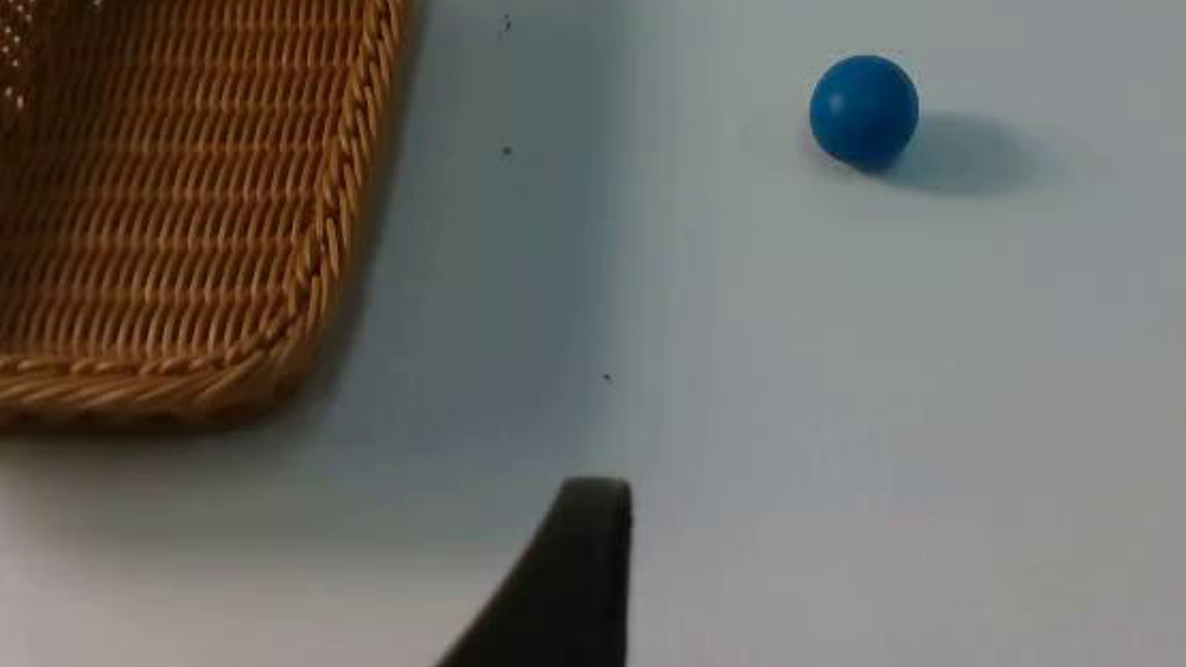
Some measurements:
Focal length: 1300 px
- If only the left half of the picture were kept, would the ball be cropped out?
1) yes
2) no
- 1
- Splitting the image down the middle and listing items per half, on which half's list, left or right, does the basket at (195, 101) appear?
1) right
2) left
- 2
